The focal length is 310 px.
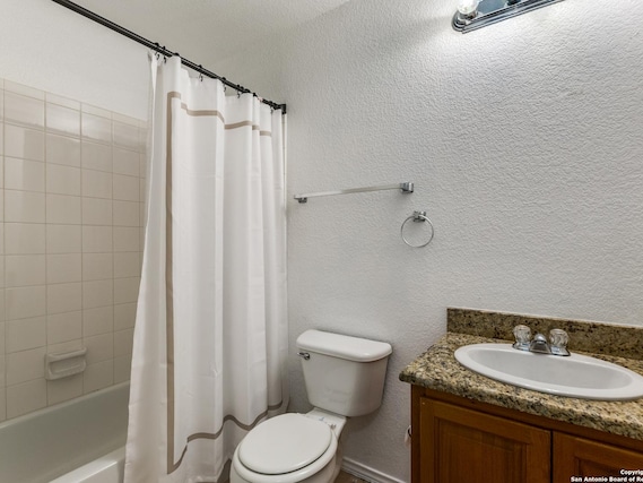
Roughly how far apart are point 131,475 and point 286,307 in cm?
100

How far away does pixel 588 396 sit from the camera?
0.80 metres

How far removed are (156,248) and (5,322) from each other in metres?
0.95

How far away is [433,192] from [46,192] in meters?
1.94

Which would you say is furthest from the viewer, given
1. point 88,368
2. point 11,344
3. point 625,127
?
point 88,368

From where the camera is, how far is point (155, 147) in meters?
1.21

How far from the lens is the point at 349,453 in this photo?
1.64 metres

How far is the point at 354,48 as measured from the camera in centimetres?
163

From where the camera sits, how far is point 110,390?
1.75 m

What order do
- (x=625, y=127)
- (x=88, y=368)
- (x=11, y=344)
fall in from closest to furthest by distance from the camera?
1. (x=625, y=127)
2. (x=11, y=344)
3. (x=88, y=368)

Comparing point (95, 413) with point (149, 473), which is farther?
point (95, 413)

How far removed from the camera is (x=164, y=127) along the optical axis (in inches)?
48.0

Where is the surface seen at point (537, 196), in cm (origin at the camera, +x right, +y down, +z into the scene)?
(82, -17, 121)

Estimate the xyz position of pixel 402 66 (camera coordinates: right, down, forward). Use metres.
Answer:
(0.39, -0.84, 1.49)

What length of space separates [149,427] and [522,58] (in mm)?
2075

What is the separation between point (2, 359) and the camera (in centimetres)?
139

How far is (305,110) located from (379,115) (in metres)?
0.47

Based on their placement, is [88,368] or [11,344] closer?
[11,344]

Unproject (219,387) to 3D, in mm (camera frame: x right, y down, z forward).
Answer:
(-472, 673, 1394)

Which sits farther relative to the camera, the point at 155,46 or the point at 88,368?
the point at 88,368

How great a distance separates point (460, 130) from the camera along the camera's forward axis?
135 cm

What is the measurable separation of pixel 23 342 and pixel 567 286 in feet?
7.96

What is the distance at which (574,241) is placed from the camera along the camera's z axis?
1.16 metres
